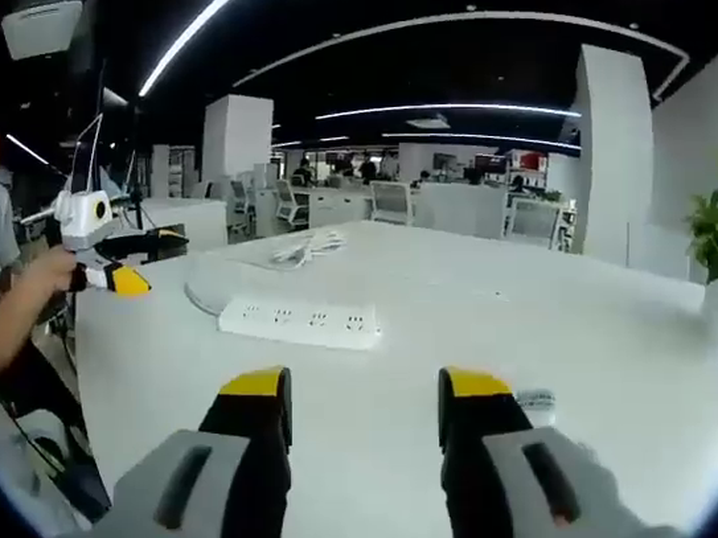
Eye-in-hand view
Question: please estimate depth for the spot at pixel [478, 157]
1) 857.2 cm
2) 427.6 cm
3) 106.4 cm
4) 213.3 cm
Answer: 2)

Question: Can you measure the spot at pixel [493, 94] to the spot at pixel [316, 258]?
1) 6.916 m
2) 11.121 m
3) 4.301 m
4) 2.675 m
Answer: 3)

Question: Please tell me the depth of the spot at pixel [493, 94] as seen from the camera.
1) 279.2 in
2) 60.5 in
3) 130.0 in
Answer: 3)

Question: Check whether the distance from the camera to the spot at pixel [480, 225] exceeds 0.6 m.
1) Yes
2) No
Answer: 1)

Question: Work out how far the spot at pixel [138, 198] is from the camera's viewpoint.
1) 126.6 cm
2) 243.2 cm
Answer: 1)

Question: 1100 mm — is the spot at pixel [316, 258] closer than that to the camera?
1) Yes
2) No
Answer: 1)

